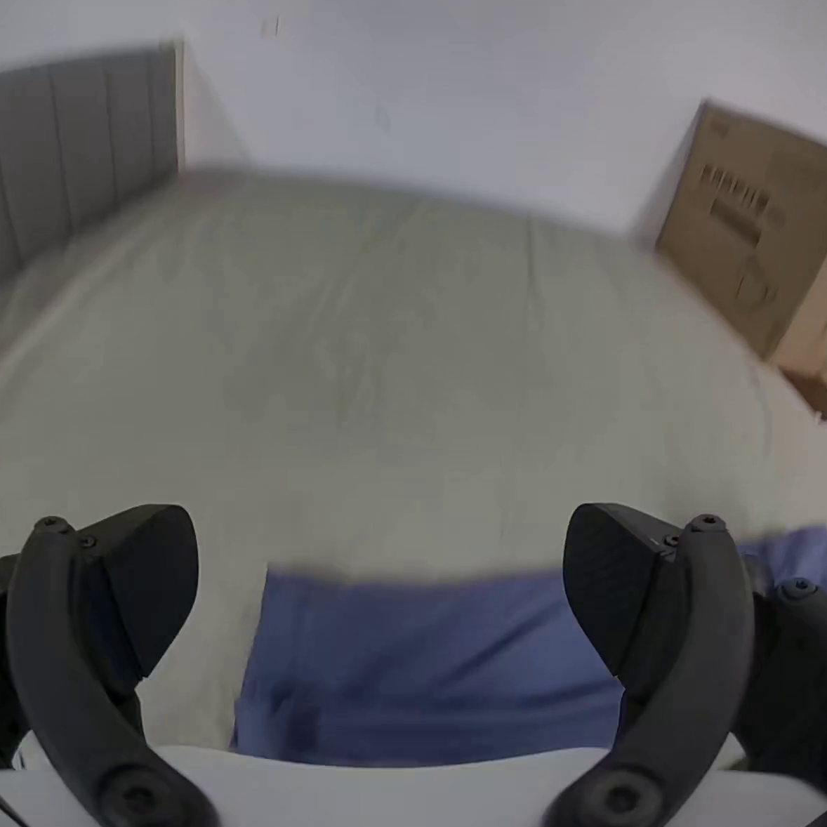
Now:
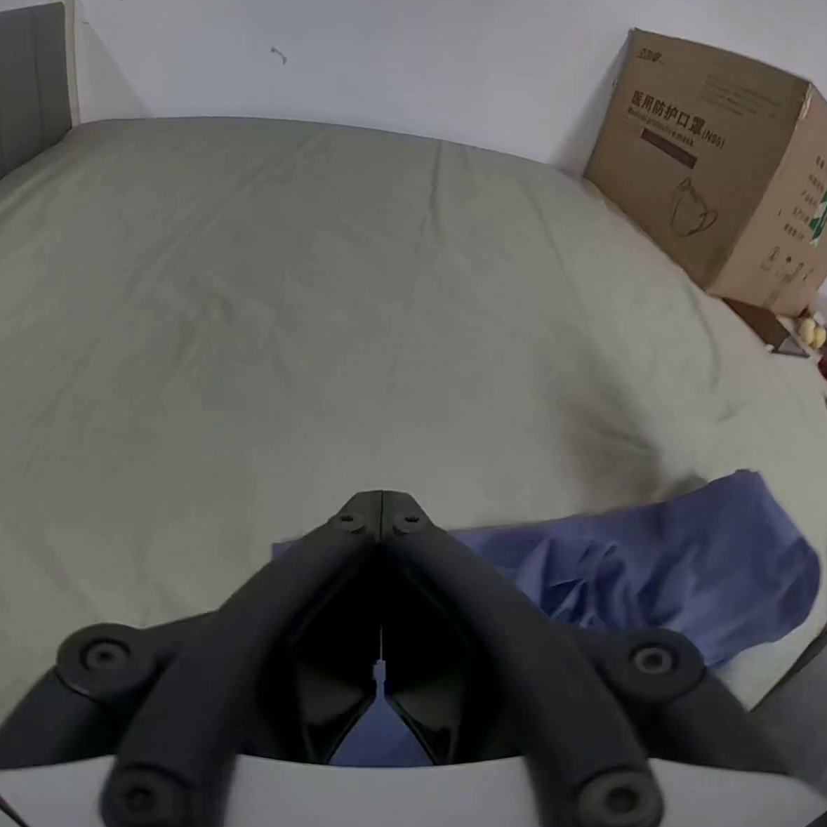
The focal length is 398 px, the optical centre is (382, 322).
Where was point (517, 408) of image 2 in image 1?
[611, 469]
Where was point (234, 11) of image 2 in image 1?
[341, 74]
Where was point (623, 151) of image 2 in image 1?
[694, 223]
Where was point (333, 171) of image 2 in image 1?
[442, 242]
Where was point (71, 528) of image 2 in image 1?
[254, 557]
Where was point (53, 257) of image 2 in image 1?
[194, 304]
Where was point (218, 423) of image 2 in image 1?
[382, 472]
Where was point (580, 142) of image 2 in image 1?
[654, 213]
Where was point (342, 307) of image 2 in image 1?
[471, 376]
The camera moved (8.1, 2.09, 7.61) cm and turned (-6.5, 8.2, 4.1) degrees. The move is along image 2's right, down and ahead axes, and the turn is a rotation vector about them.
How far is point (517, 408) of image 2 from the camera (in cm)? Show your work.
Match in image 1: (611, 469)
Lens distortion: too large to triangulate
Estimated depth ~ 33.7 cm
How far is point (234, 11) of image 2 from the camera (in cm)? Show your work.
Match in image 1: (341, 74)
Lens distortion: too large to triangulate
Estimated depth ~ 73.5 cm
